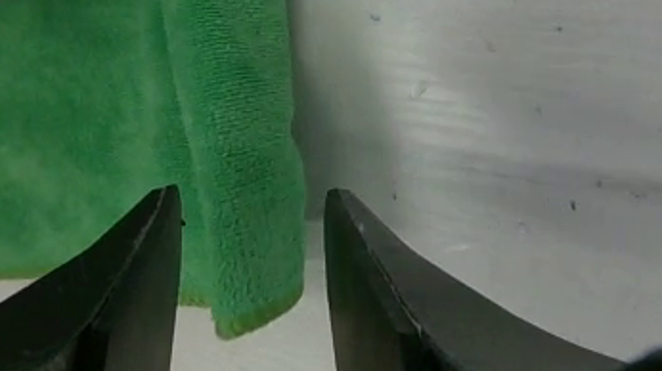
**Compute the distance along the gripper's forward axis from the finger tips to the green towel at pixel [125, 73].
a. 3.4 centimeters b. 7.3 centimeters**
b

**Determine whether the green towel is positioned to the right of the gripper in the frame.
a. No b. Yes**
a

